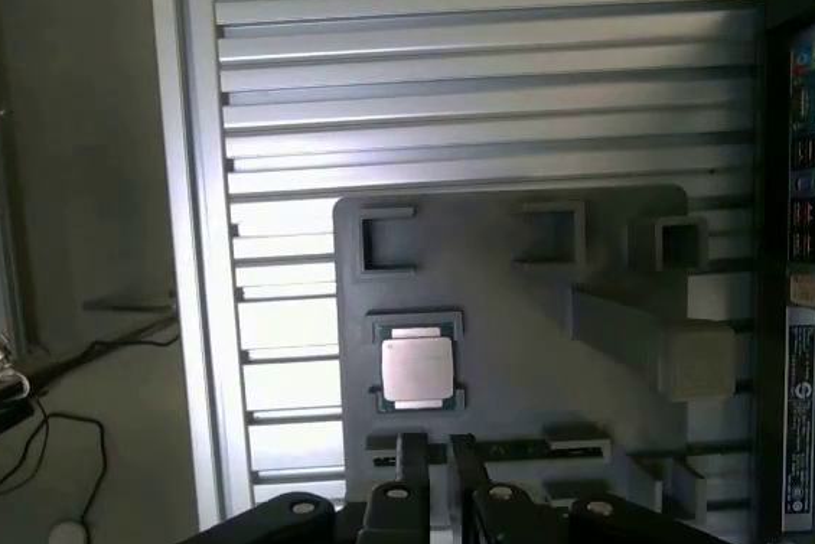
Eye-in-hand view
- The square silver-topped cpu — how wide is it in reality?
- 4.1cm
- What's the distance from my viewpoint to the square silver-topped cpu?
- 32.9cm
